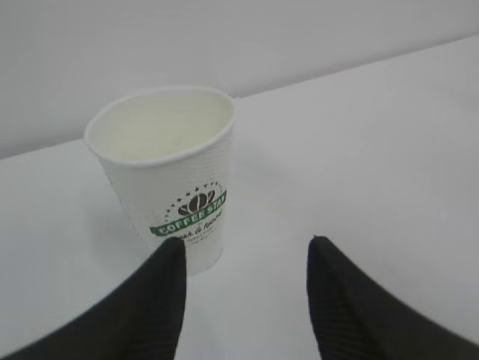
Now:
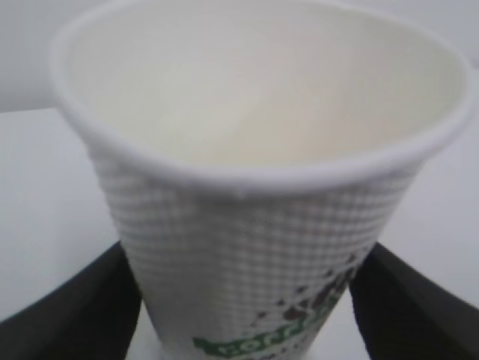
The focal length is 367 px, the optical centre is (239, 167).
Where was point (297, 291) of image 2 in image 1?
[177, 200]
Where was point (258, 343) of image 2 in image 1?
[174, 226]
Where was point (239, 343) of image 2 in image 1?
[166, 226]
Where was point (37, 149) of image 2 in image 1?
[62, 176]
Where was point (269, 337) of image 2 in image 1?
[177, 223]
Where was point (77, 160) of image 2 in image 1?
[88, 178]
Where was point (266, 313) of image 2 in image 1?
[169, 210]
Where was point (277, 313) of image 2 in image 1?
[174, 210]
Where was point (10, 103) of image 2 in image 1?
[35, 149]
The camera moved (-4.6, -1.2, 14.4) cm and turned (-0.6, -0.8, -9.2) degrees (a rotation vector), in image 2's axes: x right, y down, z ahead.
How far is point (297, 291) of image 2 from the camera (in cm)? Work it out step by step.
Match in image 1: (177, 200)
Lens distortion: small
Corrected for the turn = (177, 200) rotated by (0.6, 0.8, 9.2) degrees = (178, 186)
Disparity in x = 178 - 297 = -119 px
Pixels from centre = 178 - 239 = -61 px
Depth = (focal length * move right - pixels from centre * move ahead) / disparity = (367 * (-4.6) - (-61) * 14.4) / (-119) = (-1688.2 - (-878.4)) / (-119) = -809.8 / (-119) = 6.8 cm
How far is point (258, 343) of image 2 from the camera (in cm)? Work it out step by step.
Match in image 1: (174, 226)
Lens distortion: small
Corrected for the turn = (174, 226) rotated by (0.6, 0.8, 9.2) degrees = (171, 211)
Disparity in y = 211 - 343 = -132 px
Pixels from centre = 211 - 167 = 44 px
Depth = (focal length * move down - pixels from centre * move ahead) / disparity = (367 * (-1.2) - 44 * 14.4) / (-132) = (-440.4 - 633.6) / (-132) = -1074 / (-132) = 8.1 cm
